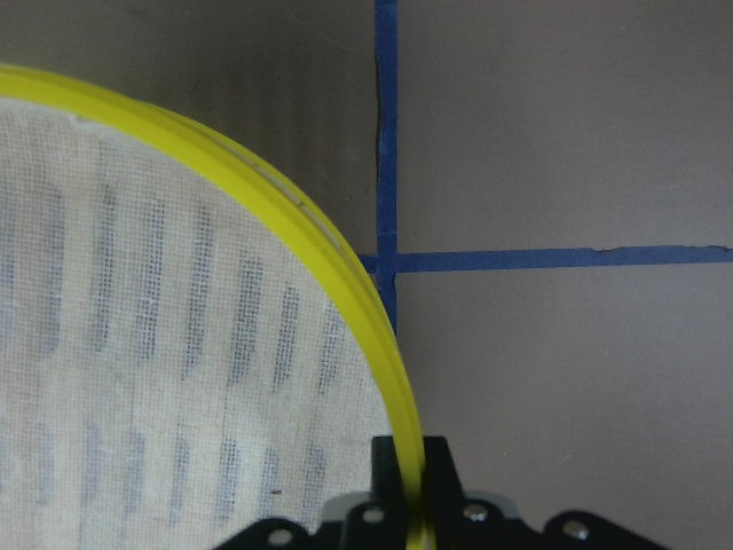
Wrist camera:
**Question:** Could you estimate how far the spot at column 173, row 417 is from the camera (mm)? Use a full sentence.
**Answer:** As far as I can tell, the spot at column 173, row 417 is 166 millimeters from the camera.

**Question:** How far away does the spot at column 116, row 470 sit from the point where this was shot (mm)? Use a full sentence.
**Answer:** The scene depth at the spot at column 116, row 470 is 170 millimeters.

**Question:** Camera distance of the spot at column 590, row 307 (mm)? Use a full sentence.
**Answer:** From the viewpoint of this photo, the spot at column 590, row 307 is 281 millimeters away.

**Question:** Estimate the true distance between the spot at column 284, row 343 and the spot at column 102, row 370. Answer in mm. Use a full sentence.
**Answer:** The real-world distance between the spot at column 284, row 343 and the spot at column 102, row 370 is approximately 57 millimeters.

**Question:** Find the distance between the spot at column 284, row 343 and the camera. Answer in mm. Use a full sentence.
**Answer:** The distance from the camera to the spot at column 284, row 343 is 161 millimeters.

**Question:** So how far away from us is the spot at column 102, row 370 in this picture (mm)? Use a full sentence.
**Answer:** The camera's distance to the spot at column 102, row 370 comes out to 163 millimeters.

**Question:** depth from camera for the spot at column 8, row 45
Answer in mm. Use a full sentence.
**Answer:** The spot at column 8, row 45 is at a depth of 227 millimeters.

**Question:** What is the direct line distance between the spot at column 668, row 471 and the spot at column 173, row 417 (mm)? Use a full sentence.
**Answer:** From the spot at column 668, row 471 to the spot at column 173, row 417 it is 289 millimeters.

